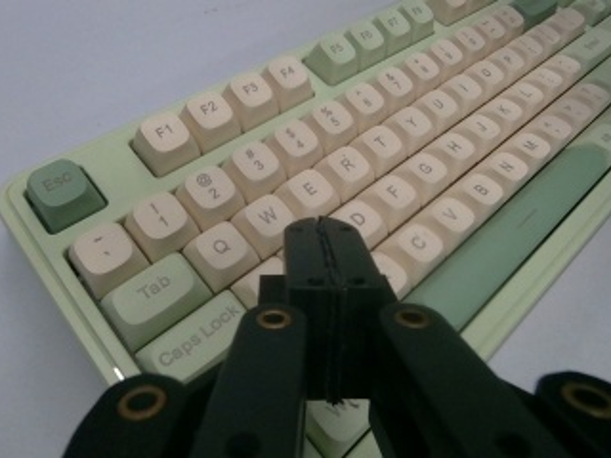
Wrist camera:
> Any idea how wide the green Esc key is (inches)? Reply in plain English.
0.7 inches or so.
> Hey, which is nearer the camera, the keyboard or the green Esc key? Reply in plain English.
The green Esc key is closest.
